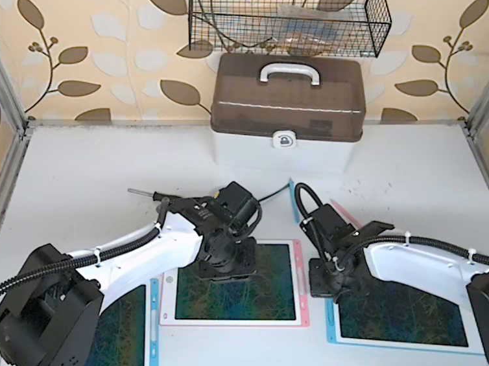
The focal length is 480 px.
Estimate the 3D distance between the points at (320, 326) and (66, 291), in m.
0.55
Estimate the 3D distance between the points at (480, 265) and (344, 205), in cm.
55.6
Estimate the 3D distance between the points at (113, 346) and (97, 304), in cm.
45.5
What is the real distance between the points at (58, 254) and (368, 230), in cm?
45.5
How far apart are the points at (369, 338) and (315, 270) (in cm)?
16.8
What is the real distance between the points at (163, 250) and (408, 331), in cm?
56.7
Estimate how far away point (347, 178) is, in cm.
111.9
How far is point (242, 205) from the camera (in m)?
0.72
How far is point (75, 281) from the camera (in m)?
0.50
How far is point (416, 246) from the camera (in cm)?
61.0
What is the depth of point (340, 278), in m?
0.77
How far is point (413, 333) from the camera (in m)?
0.89
